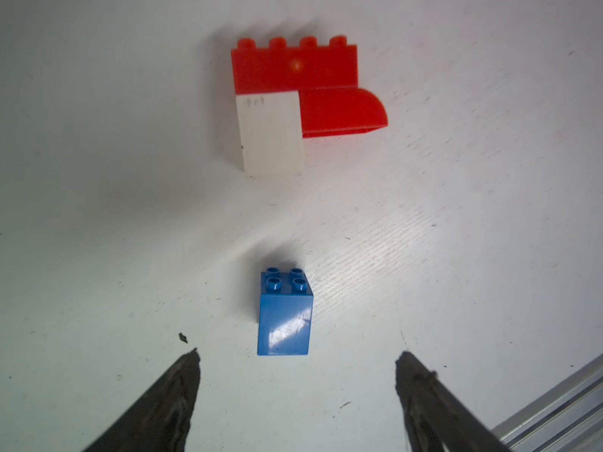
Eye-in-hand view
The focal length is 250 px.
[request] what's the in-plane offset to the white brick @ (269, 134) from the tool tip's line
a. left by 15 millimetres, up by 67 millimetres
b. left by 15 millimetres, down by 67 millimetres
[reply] a.
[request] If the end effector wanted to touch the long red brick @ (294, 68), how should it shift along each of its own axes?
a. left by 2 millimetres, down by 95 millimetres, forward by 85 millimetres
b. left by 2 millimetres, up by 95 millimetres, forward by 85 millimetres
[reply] b.
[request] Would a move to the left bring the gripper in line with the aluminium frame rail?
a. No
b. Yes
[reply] a.
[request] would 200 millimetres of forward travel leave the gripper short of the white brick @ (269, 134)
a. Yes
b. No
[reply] b.
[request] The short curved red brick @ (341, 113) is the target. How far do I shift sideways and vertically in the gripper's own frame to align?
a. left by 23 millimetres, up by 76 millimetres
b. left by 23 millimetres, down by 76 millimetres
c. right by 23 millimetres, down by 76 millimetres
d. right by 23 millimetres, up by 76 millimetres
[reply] d.
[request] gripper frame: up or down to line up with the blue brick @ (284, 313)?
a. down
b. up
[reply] a.
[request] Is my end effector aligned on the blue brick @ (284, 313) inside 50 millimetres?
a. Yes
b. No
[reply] a.
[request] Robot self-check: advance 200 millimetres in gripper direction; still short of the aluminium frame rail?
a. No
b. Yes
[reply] a.
